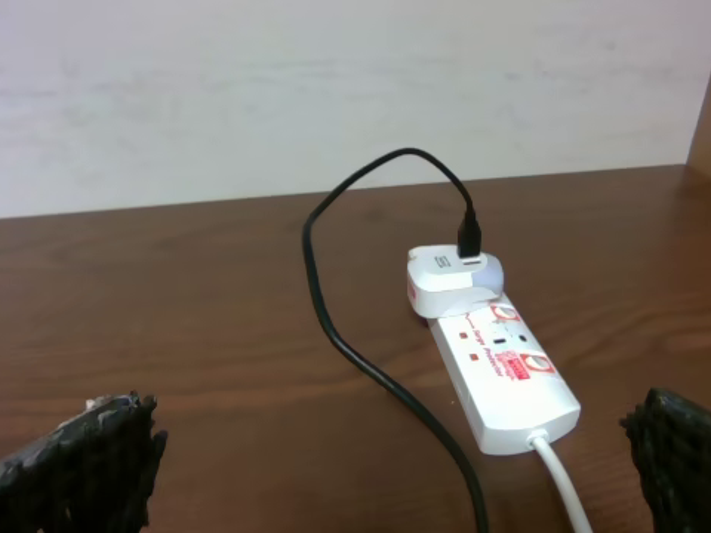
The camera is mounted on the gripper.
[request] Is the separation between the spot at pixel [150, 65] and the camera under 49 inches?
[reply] yes
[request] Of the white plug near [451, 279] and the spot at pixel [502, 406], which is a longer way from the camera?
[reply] the white plug near [451, 279]
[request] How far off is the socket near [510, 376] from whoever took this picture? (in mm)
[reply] 288 millimeters
